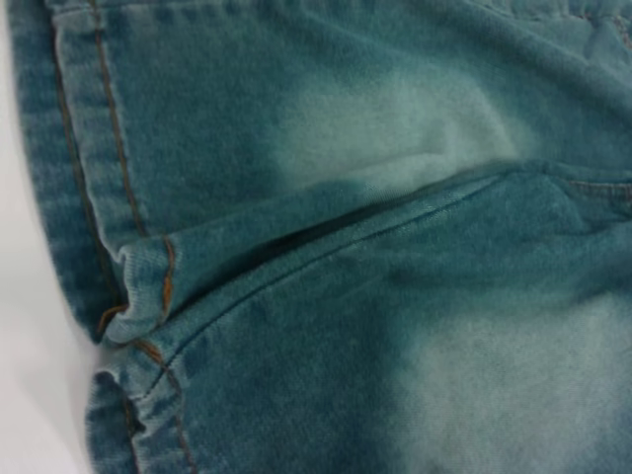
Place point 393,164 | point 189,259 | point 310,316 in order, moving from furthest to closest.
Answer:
point 393,164, point 310,316, point 189,259

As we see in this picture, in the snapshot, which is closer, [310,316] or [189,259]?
[189,259]

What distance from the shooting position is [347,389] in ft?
0.758

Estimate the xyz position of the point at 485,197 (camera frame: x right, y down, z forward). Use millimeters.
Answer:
(82, -20, 280)

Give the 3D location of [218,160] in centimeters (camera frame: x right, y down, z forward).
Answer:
(-3.6, -3.2, 24.1)

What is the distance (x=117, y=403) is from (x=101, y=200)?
72mm

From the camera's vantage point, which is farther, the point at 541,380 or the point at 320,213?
the point at 541,380

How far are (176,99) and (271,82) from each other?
0.152 ft

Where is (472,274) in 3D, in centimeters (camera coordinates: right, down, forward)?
(7.3, 1.5, 27.0)

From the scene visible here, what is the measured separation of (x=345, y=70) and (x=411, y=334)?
12.9 centimetres

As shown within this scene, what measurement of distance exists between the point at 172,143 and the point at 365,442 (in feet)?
0.447

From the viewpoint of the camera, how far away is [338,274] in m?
0.234

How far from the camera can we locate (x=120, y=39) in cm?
23.9

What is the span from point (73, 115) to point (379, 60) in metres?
0.152

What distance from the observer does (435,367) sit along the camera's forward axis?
0.253 metres

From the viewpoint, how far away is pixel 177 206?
226mm

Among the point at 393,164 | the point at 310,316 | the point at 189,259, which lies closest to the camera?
the point at 189,259

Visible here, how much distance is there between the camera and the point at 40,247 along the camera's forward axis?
0.662 feet

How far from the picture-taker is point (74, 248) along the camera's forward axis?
20.5cm

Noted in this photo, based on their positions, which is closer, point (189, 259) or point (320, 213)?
point (189, 259)

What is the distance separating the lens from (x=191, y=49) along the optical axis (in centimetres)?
25.3

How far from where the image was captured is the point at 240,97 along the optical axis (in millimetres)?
257

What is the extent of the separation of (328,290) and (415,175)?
2.95 inches
